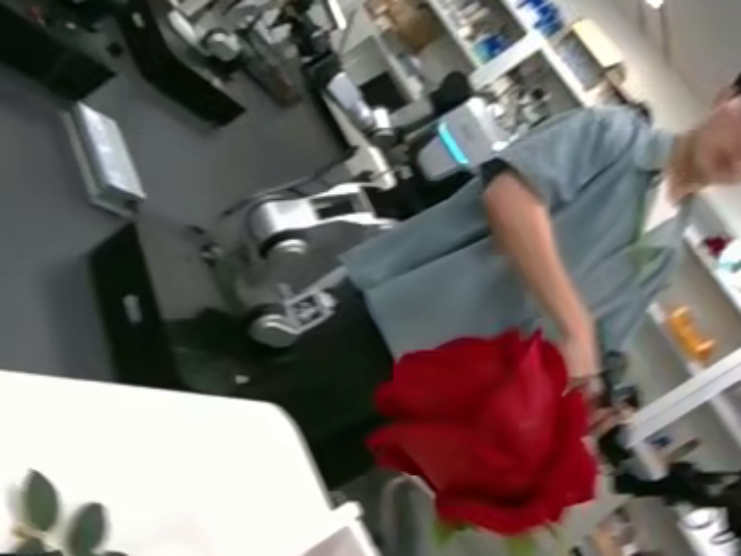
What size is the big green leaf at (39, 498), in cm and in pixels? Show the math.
Actual size ≈ 4.1 cm
Opposite edges: (39, 474), (39, 531)
Size in pixels = 531 - 474 = 57 px
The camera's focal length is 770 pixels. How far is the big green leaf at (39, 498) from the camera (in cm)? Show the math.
Distance = focal length * actual size / size in pixels = 770 * 4.1 / 57 = 55.4 cm
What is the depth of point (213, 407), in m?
0.880
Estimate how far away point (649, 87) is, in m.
5.560
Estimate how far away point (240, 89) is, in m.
4.703
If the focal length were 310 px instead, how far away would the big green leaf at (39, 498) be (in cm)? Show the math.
Distance = focal length * actual size / size in pixels = 310 * 4.1 / 57 = 22.3 cm
